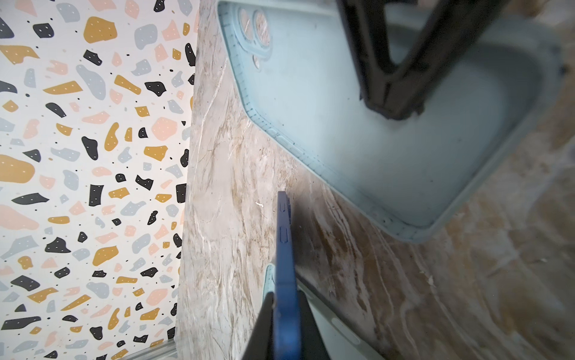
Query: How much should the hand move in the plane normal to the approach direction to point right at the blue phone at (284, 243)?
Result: Right by 0.002 m and up by 0.022 m
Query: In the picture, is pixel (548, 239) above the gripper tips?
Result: Yes
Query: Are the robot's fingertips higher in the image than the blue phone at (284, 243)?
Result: No
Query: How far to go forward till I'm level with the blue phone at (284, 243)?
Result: 0.016 m
